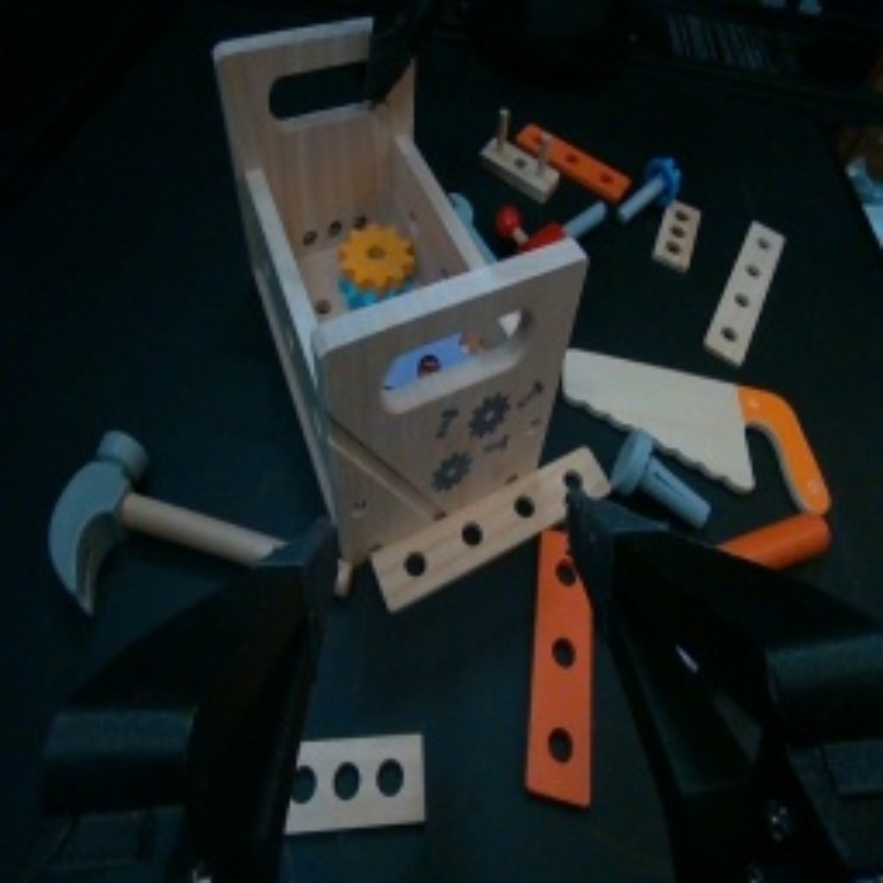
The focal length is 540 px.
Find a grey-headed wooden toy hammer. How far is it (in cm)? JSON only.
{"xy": [98, 505], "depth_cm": 26.8}
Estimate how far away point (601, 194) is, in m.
0.46
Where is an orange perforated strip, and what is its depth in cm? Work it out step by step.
Pixel: (560, 739)
Edges: (533, 667), (592, 670)
Span in pixels = sqrt((592 - 533)^2 + (670 - 667)^2) = 59 px
Real span: about 2.9 cm
Distance = focal length * real span / span in pixels = 540 * 2.9 / 59 = 26.5 cm
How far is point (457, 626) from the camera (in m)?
0.27
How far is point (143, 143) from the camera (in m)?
0.45
